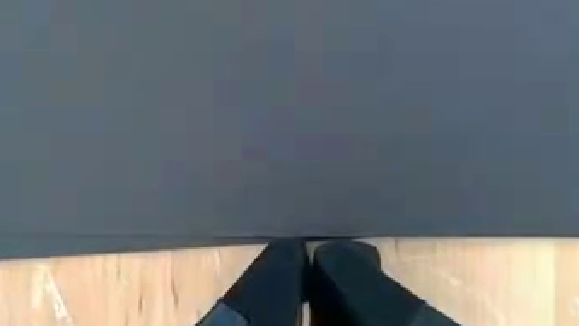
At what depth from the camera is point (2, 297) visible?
10.4 centimetres

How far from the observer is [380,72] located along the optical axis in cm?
10.4

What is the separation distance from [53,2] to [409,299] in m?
0.08

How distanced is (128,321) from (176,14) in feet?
0.20

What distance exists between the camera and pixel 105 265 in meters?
0.10

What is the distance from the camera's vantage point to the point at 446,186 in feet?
0.34

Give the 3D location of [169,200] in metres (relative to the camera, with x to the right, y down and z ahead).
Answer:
(-0.023, 0.007, 0.104)

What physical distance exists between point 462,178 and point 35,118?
0.08 meters

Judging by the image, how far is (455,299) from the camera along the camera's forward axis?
0.10 m

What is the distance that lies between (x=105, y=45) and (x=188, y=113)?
0.069 feet

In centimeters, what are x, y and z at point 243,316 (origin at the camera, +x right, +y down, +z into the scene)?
(-0.6, 2.0, 7.1)

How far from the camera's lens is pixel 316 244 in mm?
104

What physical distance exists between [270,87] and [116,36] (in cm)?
3.1

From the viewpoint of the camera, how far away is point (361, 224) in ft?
0.34

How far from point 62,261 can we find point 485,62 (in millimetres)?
88

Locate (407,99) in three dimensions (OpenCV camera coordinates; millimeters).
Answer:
(21, -12, 104)

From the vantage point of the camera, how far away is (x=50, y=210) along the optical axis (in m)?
0.10

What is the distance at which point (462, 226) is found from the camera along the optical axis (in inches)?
4.05
